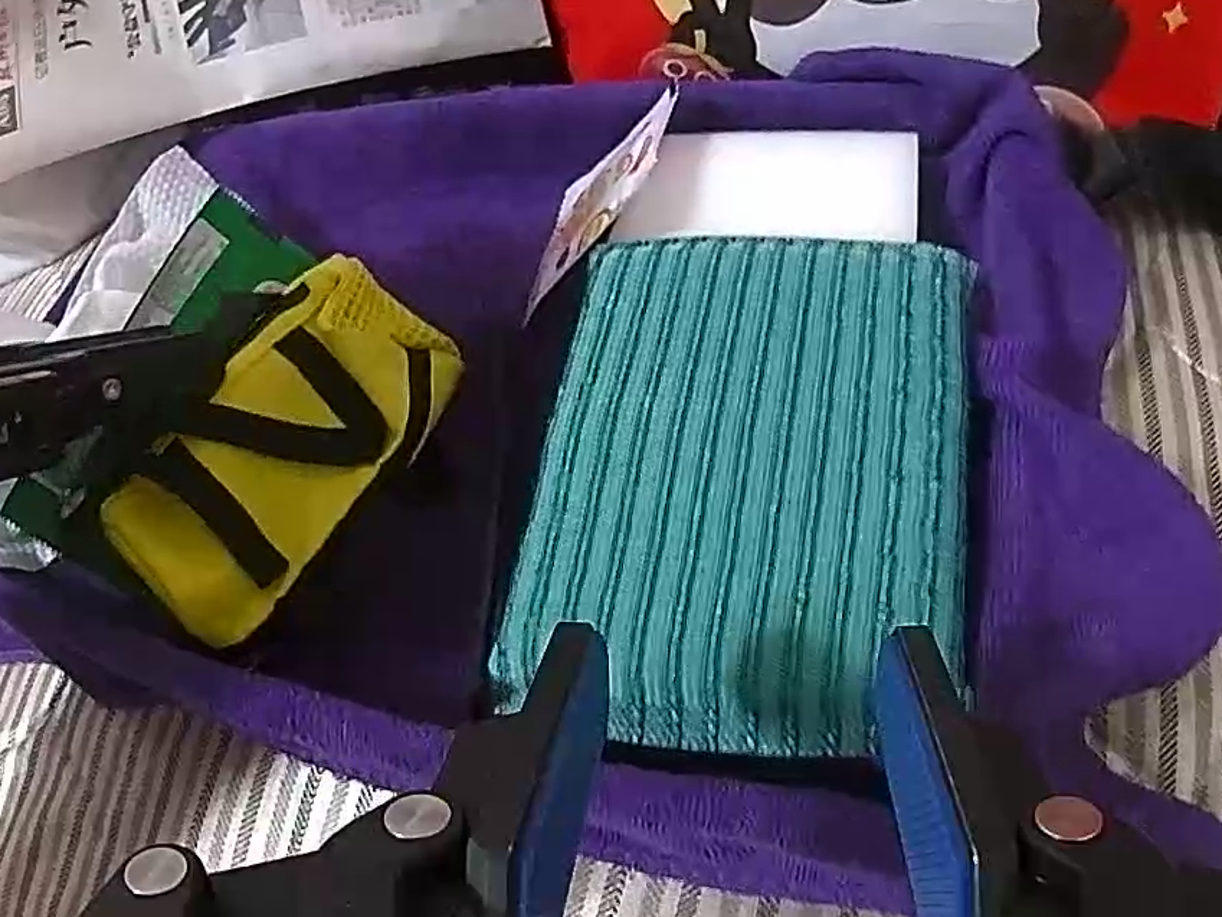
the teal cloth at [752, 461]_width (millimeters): 84
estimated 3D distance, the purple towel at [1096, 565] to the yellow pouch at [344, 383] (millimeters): 186
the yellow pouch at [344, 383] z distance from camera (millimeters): 217
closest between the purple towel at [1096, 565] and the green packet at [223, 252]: purple towel
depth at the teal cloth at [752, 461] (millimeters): 168
